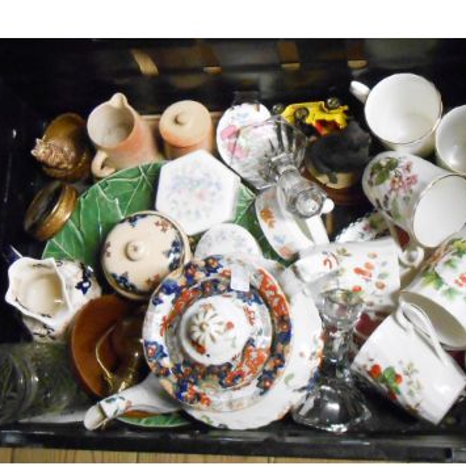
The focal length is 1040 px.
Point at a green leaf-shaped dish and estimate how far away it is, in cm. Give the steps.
Location: (117, 208)
Edge pixels: (114, 173), (185, 423)
Size in the image = √((185 - 114)² + (423 - 173)²) = 260 px
Actual size ≈ 27.1 cm
Distance = focal length · actual size / size in the image = 1040 · 27.1 / 260 = 108.4 cm
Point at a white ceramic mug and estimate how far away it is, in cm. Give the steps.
Location: (411, 366)
Edge pixels: (376, 328), (449, 410)
Size in the image = √((449 - 376)² + (410 - 328)²) = 110 px
Actual size ≈ 9.8 cm
Distance = focal length · actual size / size in the image = 1040 · 9.8 / 110 = 92.7 cm
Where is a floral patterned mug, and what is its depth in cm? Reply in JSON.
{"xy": [458, 284], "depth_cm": 93.9}
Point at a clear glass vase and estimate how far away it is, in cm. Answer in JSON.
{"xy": [15, 382], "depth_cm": 95.1}
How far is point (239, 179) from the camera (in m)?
1.054
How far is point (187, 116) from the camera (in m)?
1.056
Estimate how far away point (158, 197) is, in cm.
105.6
